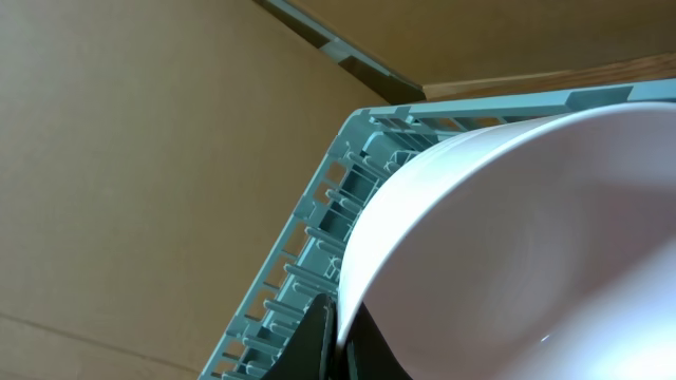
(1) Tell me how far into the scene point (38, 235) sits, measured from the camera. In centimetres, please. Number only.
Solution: 53.6
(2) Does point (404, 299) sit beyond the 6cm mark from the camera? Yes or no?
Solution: Yes.
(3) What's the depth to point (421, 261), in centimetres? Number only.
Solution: 12.2
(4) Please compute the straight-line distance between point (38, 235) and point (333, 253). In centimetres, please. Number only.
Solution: 47.0
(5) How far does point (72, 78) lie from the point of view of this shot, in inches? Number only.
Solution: 21.1
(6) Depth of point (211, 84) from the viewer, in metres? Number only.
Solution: 0.609
